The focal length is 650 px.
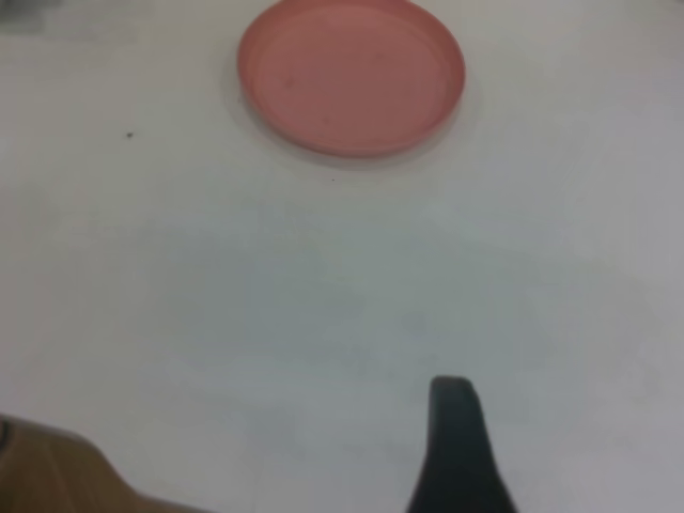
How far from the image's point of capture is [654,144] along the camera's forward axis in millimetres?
566

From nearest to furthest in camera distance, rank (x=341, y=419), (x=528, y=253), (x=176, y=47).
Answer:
1. (x=341, y=419)
2. (x=528, y=253)
3. (x=176, y=47)

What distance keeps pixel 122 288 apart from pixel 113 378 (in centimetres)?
6.9

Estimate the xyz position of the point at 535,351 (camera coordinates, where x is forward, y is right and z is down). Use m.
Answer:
(0.460, 0.140, 0.063)

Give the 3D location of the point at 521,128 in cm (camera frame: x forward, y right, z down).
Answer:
(56.9, 16.1, -11.6)

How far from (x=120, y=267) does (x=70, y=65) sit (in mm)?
220

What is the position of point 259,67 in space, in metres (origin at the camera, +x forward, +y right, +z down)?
(0.582, -0.069, -0.173)

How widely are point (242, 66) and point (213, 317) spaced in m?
0.237

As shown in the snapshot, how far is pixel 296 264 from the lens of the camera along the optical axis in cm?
48.7

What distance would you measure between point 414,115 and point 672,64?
0.263 meters

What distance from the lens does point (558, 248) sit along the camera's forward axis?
1.658 feet

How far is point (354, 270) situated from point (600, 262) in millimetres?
189

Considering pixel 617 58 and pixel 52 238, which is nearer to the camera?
pixel 52 238

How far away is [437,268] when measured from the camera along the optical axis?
49.1 centimetres

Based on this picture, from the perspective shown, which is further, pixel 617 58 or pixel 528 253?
pixel 617 58

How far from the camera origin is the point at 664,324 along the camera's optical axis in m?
0.476

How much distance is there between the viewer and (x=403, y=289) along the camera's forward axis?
480 mm

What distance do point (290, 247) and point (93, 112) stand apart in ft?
0.702

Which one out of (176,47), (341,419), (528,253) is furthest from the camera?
(176,47)

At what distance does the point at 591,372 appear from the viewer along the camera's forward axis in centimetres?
45.3

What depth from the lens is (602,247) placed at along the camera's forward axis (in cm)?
50.8

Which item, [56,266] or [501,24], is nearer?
[56,266]

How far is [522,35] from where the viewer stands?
2.067ft
